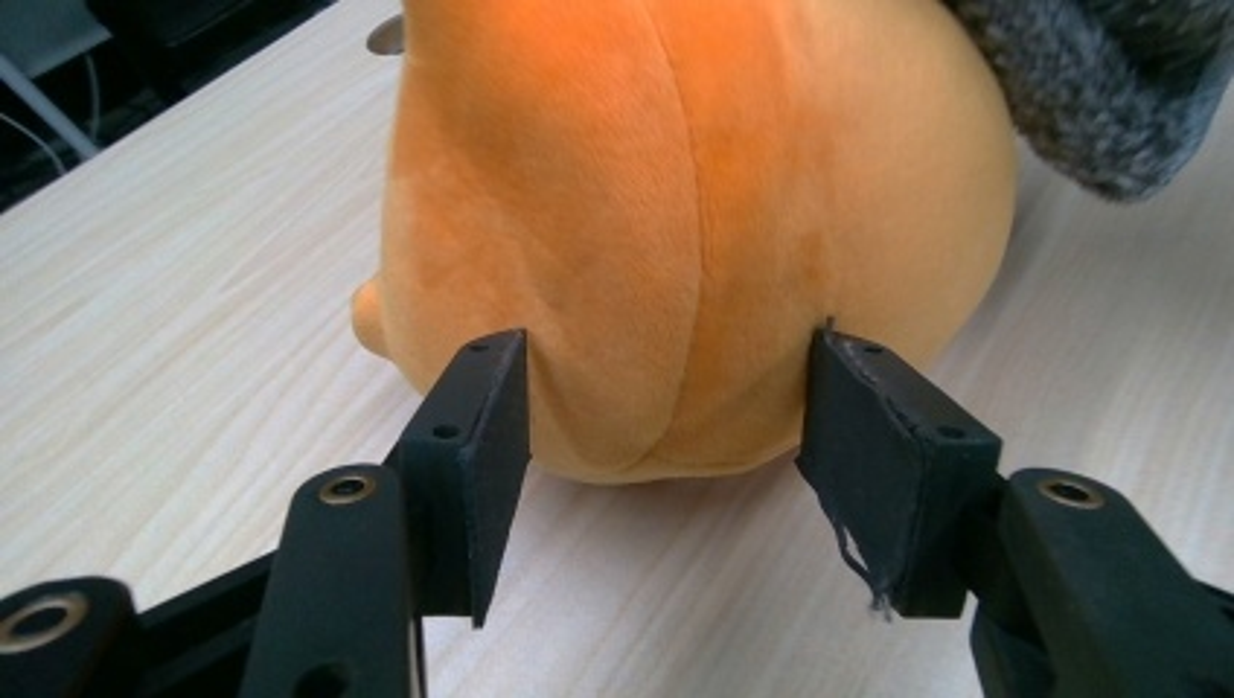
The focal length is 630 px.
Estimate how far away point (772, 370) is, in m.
0.101
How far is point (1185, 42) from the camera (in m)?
0.116
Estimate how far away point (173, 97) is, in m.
1.057
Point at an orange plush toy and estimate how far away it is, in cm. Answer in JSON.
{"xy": [685, 219], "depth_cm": 10.5}
